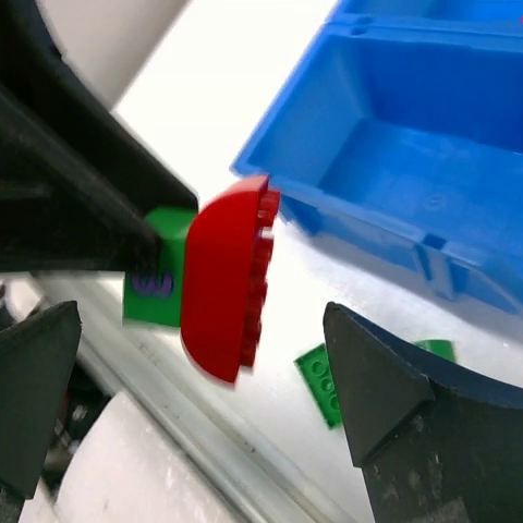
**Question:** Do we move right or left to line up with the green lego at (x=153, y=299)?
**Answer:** Left

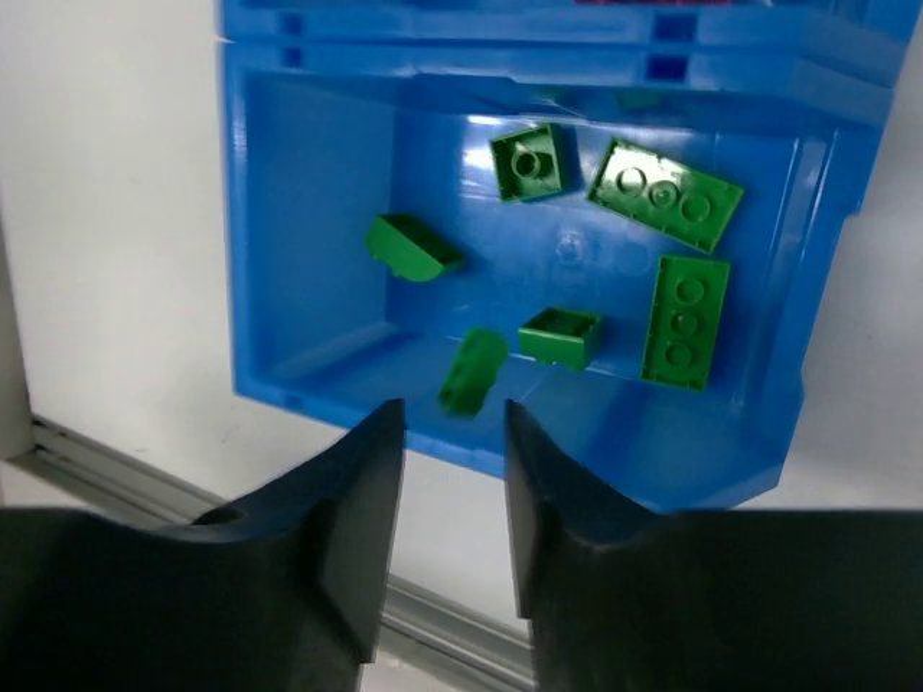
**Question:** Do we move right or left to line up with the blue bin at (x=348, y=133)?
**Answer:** Left

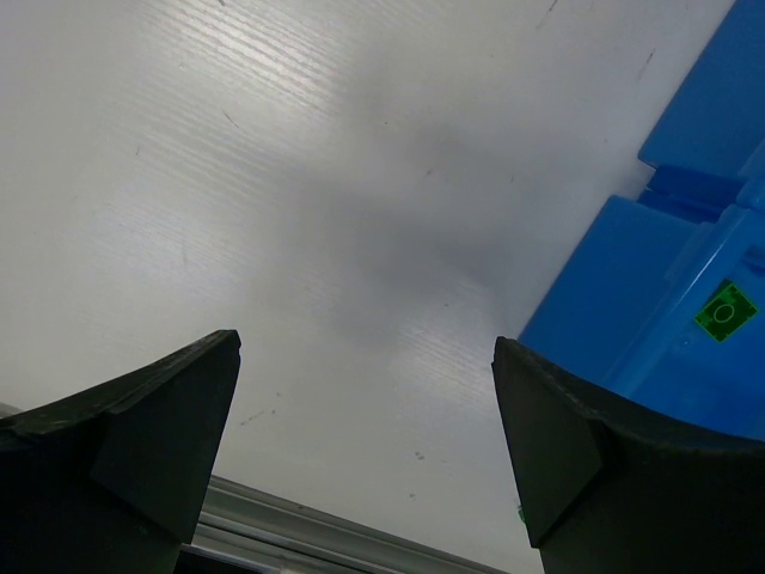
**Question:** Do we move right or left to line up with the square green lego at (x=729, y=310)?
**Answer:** Right

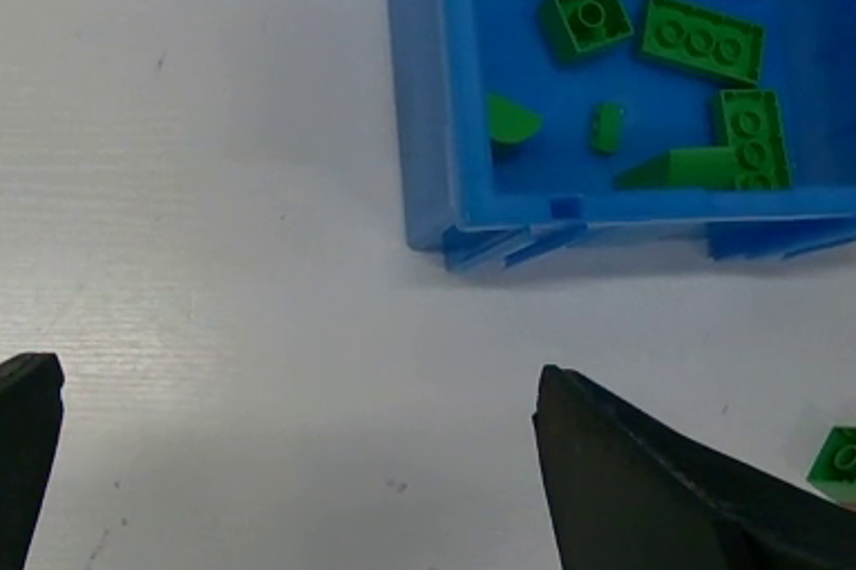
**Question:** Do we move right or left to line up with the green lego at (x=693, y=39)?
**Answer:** Right

